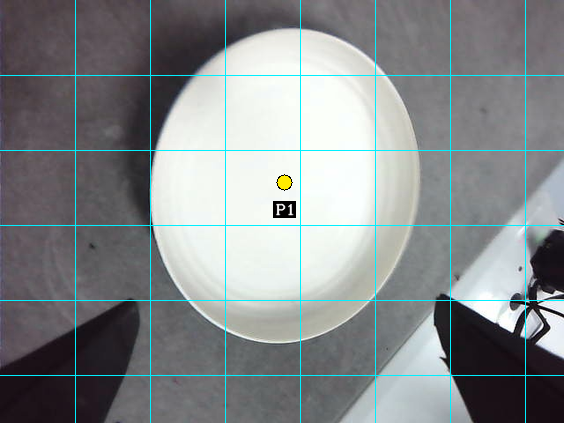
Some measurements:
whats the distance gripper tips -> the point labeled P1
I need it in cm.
17.4

